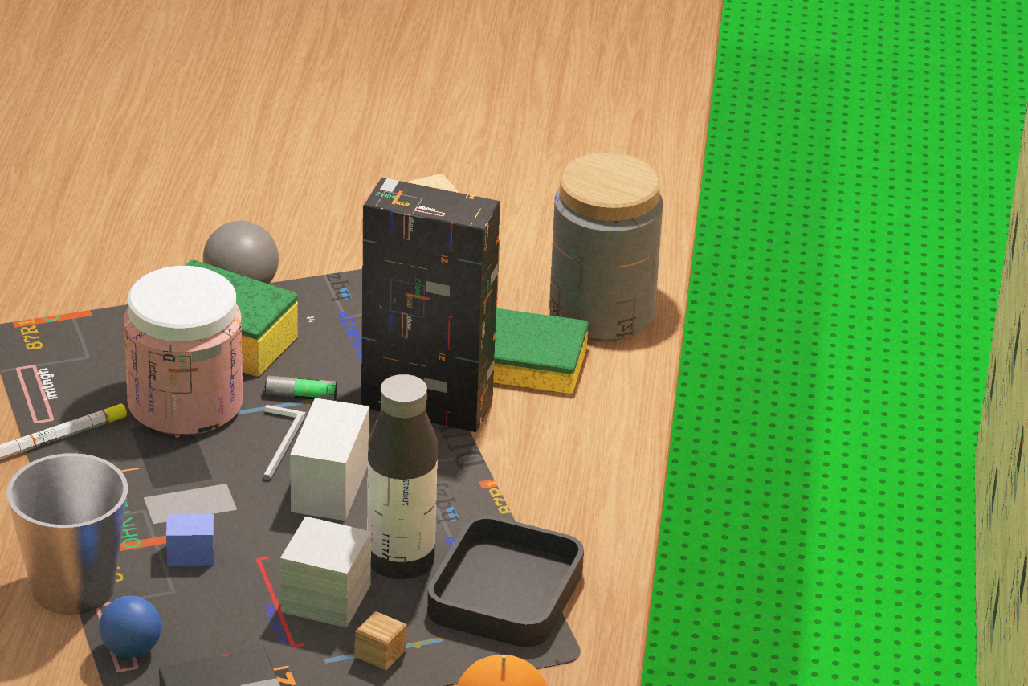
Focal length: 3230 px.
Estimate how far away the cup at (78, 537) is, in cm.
210.6
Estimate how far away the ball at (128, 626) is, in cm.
203.2
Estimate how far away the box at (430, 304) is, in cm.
224.2
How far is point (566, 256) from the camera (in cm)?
236.0
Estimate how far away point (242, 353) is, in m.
2.334
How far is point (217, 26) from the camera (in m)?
2.752
